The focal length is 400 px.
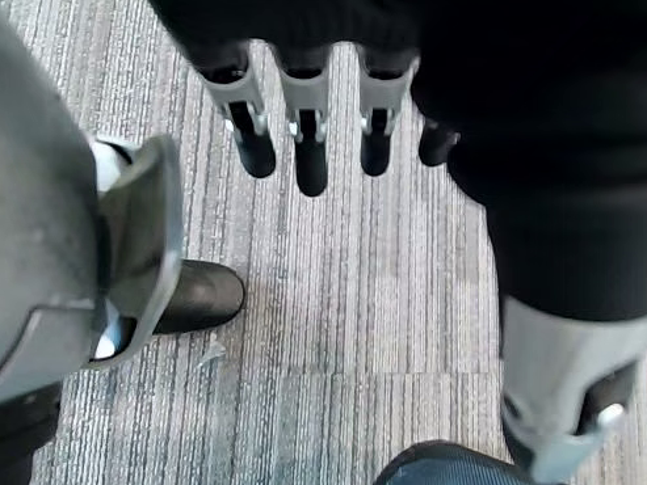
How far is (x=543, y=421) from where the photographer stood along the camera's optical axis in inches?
2.58

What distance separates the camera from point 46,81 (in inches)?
3.60

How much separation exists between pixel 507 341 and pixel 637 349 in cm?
1.9

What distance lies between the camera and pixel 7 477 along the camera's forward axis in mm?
92

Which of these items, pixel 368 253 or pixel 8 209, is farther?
pixel 368 253

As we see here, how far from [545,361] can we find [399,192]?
1.345 feet

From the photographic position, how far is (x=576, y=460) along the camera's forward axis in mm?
71

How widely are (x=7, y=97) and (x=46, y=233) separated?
2.5 cm

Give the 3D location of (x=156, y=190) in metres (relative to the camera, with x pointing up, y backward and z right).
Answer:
(0.013, -0.106, -0.042)

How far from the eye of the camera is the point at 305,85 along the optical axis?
0.13 meters

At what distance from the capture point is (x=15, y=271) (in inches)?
3.04

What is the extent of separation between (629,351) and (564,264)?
0.02 meters

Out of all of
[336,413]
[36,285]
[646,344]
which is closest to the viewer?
[646,344]

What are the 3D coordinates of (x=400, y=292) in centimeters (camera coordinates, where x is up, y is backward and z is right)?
(-5.6, -43.6, 8.7)

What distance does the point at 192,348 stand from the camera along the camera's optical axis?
37.9cm

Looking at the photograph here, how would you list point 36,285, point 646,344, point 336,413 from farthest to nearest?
point 336,413, point 36,285, point 646,344

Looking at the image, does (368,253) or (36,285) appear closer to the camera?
(36,285)

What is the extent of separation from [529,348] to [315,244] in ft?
1.19

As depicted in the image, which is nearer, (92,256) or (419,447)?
(92,256)

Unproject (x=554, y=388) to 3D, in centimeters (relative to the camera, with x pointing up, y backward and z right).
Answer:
(-2.4, -6.3, 3.8)

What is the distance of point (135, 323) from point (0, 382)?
0.121 feet

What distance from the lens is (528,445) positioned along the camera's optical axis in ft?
0.23

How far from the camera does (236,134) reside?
0.16 metres
